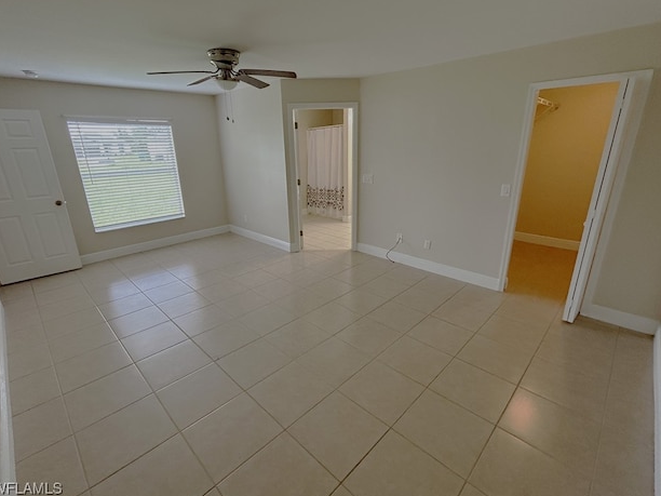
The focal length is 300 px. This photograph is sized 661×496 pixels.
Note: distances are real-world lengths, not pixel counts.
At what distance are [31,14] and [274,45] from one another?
5.22 ft

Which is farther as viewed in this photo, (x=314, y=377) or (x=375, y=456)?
(x=314, y=377)

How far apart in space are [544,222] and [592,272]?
2265mm

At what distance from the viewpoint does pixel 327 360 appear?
2.39m

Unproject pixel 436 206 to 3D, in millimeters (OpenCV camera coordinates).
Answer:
(1305, -509, 3707)

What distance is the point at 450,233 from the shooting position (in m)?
3.68

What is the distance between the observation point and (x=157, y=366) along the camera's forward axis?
2.33 meters

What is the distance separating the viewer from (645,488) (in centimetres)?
152

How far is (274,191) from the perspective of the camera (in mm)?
4668

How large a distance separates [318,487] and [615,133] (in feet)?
10.4

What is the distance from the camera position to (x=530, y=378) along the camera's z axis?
86.7 inches

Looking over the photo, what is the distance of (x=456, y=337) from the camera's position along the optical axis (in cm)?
265

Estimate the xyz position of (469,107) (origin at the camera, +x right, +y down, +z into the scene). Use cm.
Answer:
(147, -149, 318)

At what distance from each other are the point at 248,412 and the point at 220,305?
1.51 m

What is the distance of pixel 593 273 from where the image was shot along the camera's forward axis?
112 inches

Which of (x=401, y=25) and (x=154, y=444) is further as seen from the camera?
(x=401, y=25)

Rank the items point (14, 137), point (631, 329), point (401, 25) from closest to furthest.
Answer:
point (401, 25) < point (631, 329) < point (14, 137)

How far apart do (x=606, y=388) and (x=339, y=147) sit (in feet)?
18.0

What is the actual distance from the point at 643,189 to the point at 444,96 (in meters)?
1.95

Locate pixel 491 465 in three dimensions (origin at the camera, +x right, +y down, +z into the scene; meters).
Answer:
(0.86, 1.15, 1.63)

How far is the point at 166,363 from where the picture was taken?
2.37 m

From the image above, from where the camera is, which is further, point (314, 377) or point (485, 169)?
point (485, 169)

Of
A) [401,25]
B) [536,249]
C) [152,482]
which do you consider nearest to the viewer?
[152,482]
